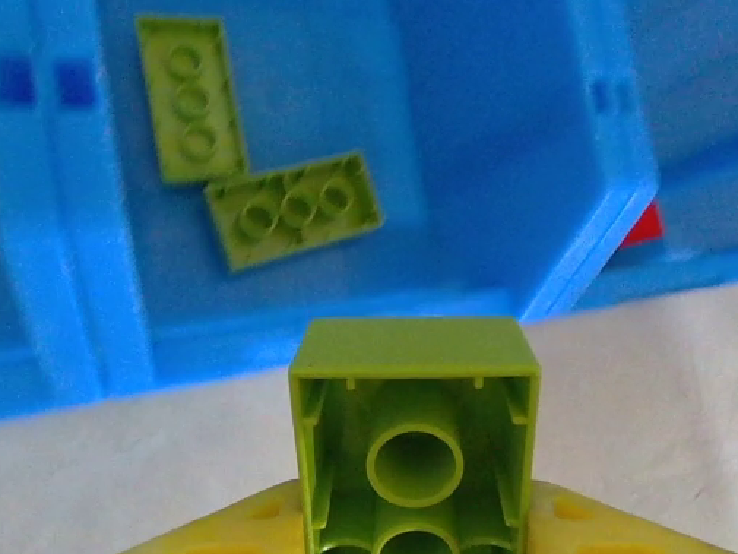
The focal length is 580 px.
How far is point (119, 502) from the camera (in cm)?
20.6
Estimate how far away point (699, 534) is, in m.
0.323
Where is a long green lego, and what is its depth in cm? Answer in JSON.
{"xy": [414, 408], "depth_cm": 7.7}
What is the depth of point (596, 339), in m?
0.308
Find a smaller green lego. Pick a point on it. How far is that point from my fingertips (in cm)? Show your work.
Where the fingertips would meet: pixel (415, 517), depth: about 9.3 cm
Smaller green lego: pixel (278, 214), depth: about 22.1 cm
Forward = object depth - fingertip depth = 22.1 - 9.3 = 12.8 cm
Right of the fingertips: about -5.2 cm
Down from the fingertips: about -6.8 cm
Total distance = sqrt(forward^2 + right^2 + down^2) = sqrt(12.8^2 + (-5.2)^2 + (-6.8)^2) = 15.4 cm
